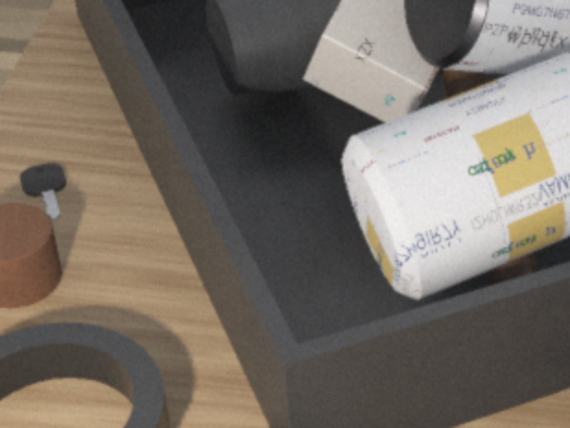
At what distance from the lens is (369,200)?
2.113 feet

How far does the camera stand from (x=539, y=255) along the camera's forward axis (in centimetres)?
74.3

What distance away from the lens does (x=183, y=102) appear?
2.819 feet

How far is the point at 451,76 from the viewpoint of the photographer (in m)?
0.745

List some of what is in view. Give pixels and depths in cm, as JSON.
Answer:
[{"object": "key", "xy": [45, 185], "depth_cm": 80.9}, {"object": "jar", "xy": [506, 168], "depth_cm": 62.7}]

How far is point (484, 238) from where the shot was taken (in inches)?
24.91

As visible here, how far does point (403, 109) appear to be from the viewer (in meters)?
0.751

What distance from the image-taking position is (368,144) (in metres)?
0.639
